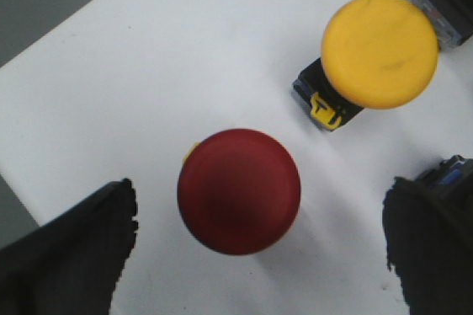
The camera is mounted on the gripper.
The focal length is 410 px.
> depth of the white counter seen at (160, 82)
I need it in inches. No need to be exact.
8in
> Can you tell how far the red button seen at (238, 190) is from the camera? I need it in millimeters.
127mm
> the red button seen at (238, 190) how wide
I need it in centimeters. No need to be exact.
4cm
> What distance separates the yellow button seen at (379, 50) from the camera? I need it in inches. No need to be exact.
5in
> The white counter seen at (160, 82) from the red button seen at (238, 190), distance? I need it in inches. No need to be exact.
4in
